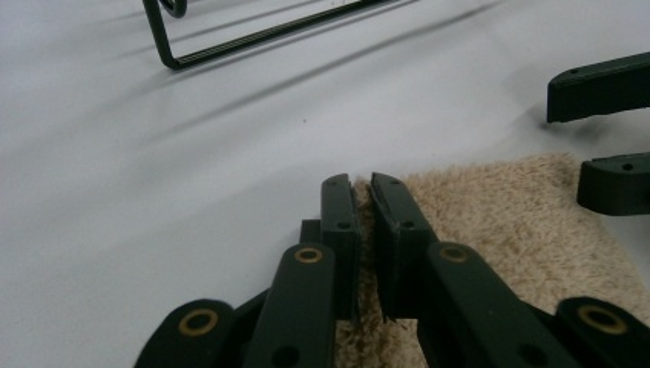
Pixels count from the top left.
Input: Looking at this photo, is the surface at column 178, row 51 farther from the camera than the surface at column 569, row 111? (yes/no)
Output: No
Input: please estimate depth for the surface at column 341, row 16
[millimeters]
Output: About 164 millimeters
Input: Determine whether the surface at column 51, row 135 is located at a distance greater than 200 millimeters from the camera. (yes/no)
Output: No
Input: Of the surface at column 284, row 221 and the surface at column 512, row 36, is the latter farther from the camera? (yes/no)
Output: Yes
